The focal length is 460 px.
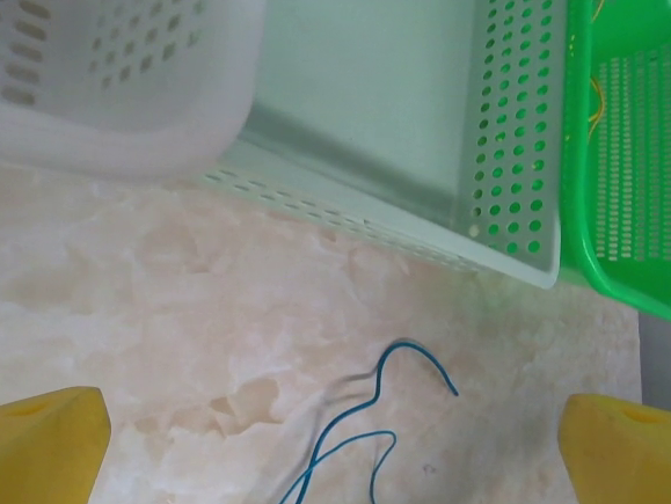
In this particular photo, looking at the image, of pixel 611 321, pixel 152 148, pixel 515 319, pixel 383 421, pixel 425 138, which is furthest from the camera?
pixel 611 321

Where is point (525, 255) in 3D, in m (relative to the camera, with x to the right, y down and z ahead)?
(0.127, 0.002, 0.306)

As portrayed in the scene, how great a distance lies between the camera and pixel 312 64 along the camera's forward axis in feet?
0.915

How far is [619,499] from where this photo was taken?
7.8cm

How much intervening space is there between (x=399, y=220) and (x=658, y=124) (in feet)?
1.450

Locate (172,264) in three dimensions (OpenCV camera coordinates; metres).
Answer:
(-0.079, 0.006, 0.219)

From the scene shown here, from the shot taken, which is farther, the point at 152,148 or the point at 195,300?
the point at 195,300

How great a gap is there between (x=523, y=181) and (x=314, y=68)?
16.4 centimetres

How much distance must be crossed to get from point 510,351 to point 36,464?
0.393 metres

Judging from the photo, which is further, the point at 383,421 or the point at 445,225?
the point at 445,225

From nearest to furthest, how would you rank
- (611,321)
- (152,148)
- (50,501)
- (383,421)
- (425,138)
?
(50,501)
(152,148)
(383,421)
(425,138)
(611,321)

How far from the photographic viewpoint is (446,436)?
34.2 cm

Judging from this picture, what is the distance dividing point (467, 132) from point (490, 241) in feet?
0.321

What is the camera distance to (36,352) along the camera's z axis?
0.597ft

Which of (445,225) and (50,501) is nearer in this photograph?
(50,501)

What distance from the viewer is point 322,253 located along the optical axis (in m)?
0.279

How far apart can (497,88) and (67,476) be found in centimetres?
36.7

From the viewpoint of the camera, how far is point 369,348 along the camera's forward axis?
11.74 inches

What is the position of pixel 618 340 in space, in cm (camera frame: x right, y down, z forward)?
(34.9, 10.9, 56.3)

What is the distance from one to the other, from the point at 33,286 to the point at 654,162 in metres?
0.559

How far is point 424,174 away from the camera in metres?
0.340

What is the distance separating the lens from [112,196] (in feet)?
0.669

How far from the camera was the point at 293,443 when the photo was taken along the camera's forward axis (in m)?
0.257
